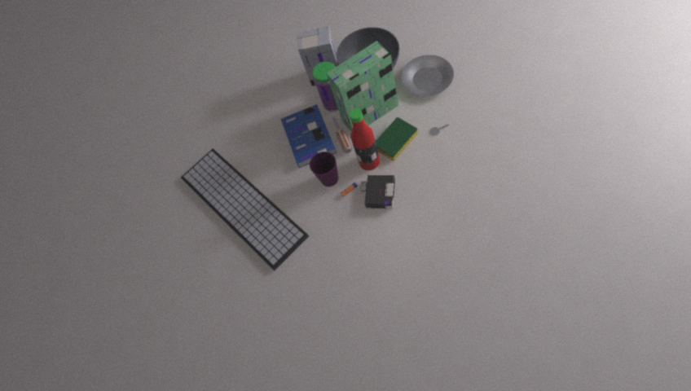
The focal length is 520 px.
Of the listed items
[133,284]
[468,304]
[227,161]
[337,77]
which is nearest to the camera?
[468,304]

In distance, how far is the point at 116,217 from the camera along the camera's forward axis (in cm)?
152.4

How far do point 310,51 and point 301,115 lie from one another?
0.609ft

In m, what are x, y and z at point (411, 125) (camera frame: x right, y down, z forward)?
(0.184, -0.195, 1.446)

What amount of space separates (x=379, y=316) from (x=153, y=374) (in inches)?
22.99

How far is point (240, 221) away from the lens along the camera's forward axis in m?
1.42

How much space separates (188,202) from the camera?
1.50m

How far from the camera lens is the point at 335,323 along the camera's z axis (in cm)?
126.2

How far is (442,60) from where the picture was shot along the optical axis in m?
1.54

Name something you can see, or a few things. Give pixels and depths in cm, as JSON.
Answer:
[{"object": "bottle", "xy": [363, 142], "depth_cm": 131.0}, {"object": "book", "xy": [307, 134], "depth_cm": 149.9}, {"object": "plate", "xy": [427, 75], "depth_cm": 154.1}, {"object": "keyboard", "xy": [245, 208], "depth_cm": 143.9}]

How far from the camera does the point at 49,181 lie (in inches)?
64.34

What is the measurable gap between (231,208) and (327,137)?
340 millimetres

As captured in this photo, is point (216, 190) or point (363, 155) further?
point (216, 190)

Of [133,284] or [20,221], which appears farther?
[20,221]

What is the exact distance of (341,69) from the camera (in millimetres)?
1330

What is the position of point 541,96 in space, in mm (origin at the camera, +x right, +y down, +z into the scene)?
(547, -276, 1440)

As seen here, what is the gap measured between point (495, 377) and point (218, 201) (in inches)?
33.67

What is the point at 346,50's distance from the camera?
1.59 meters
